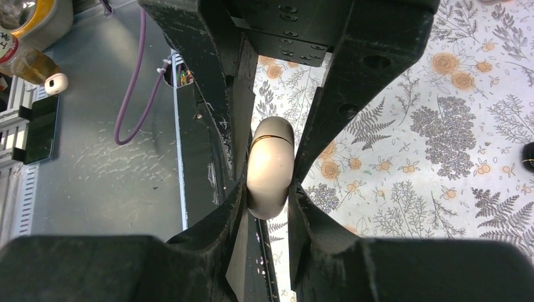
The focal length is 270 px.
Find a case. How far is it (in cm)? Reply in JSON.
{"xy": [269, 166], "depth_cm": 12.8}
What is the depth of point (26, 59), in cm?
60.0
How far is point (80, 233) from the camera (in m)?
0.506
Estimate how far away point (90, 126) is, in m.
0.584
